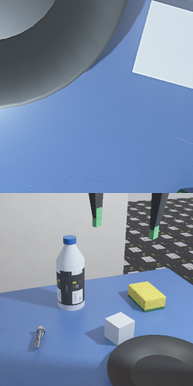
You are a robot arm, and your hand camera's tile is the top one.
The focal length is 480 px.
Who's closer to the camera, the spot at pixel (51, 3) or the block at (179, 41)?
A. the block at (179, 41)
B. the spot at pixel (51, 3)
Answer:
A.
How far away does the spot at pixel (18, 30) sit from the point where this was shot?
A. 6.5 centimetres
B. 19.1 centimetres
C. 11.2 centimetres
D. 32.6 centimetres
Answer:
D.
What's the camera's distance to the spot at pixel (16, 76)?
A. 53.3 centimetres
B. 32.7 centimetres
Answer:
B.
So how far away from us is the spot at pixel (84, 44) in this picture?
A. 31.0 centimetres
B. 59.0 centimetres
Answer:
A.
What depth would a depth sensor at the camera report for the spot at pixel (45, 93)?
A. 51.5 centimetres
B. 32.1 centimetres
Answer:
B.
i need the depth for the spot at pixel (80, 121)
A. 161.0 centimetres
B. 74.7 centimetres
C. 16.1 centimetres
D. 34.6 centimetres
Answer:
D.
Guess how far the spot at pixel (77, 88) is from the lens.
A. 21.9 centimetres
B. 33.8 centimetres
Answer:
B.
